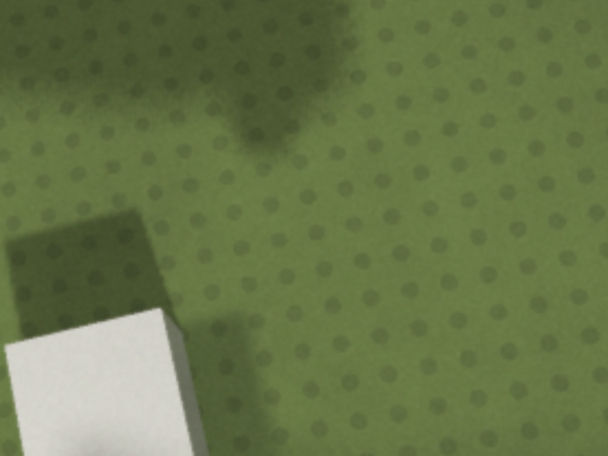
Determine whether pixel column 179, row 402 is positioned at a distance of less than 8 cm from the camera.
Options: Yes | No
No

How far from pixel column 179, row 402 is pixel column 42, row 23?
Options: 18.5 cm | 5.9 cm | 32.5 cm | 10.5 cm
10.5 cm

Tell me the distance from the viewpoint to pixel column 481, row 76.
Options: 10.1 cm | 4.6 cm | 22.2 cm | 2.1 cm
22.2 cm

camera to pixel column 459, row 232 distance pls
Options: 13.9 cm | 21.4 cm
21.4 cm

